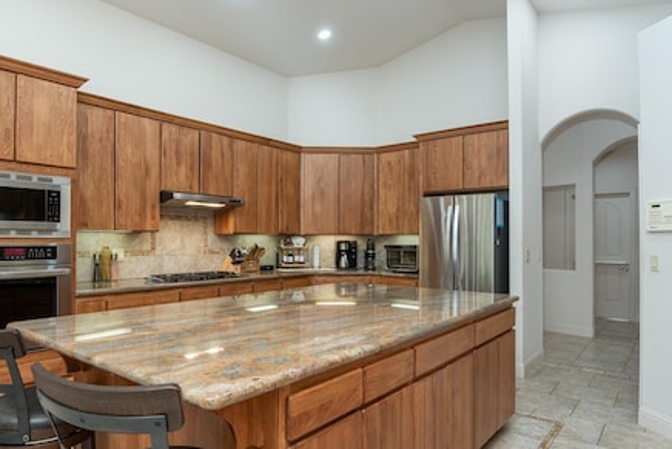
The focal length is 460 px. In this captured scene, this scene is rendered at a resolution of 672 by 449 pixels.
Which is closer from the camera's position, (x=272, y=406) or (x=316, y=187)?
(x=272, y=406)

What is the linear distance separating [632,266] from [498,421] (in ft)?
19.1

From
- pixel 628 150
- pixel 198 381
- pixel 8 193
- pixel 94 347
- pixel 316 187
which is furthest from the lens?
pixel 628 150

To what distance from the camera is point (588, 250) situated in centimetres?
645

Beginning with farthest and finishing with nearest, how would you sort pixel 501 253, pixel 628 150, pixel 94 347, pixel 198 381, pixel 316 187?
pixel 628 150
pixel 316 187
pixel 501 253
pixel 94 347
pixel 198 381

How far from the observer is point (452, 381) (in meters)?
2.39

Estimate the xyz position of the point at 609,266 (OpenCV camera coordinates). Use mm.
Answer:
(4269, 670, 7889)

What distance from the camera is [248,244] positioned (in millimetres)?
5709

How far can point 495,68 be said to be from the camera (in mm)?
5458

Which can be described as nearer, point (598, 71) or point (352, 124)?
point (598, 71)

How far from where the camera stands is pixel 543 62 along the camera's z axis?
209 inches

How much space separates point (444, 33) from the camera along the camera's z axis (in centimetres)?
583

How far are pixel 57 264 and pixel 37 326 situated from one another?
1443mm

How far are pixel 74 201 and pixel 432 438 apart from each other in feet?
9.55

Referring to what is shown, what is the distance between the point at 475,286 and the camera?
16.0 ft

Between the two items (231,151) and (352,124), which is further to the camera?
(352,124)

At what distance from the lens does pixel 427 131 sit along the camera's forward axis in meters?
5.95

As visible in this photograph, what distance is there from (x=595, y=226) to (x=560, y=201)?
1.28 m

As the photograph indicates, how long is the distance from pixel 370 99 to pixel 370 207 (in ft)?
4.99

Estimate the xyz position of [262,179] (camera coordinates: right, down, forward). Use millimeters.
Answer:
(-874, -521, 5374)

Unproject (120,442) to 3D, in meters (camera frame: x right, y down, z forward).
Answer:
(-0.94, 0.94, 1.90)

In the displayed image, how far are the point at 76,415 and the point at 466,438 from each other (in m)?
2.12

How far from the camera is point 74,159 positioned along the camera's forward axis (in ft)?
10.8
